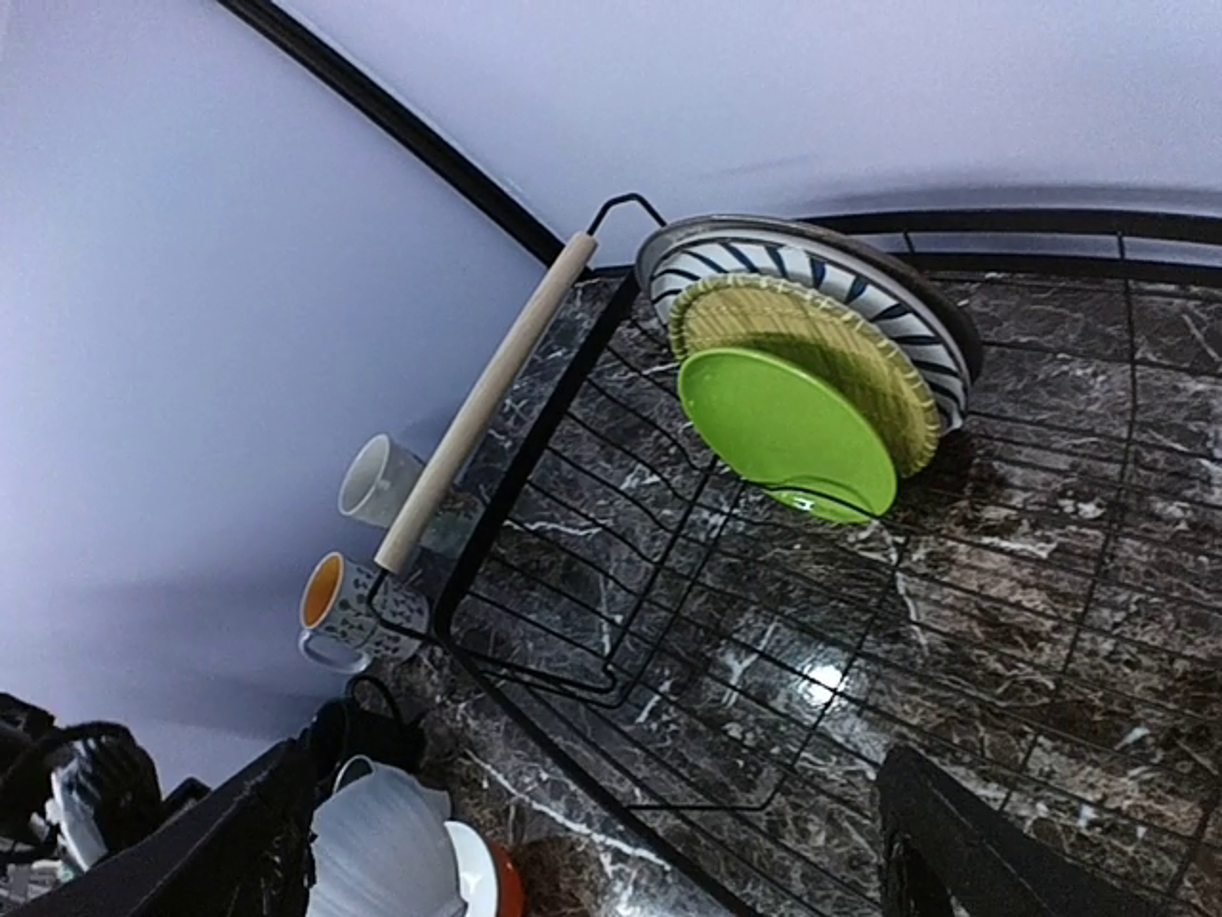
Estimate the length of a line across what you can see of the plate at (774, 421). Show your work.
Physical size ≈ 14.7 cm
Edges: (682, 366), (892, 498)
Apparent size = √((892 − 682)² + (498 − 366)²) = 248 px
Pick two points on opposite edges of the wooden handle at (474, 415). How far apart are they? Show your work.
Physical size ≈ 24.9 cm
Edges: (383, 568), (585, 233)
Apparent size = √((585 − 383)² + (568 − 233)²) = 391 px
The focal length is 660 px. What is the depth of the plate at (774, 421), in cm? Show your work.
Depth = focal length × physical size / apparent size = 660 × 14.7 / 248 = 39.1 cm
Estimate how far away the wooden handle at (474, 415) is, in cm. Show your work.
Depth = focal length × physical size / apparent size = 660 × 24.9 / 391 = 42.0 cm
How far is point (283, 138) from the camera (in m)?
0.633
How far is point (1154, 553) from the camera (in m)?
0.255
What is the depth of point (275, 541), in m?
0.711
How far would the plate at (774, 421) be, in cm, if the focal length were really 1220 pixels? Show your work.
Depth = focal length × physical size / apparent size = 1220 × 14.7 / 248 = 72.3 cm
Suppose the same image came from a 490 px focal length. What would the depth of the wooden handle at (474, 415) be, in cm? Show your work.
Depth = focal length × physical size / apparent size = 490 × 24.9 / 391 = 31.2 cm
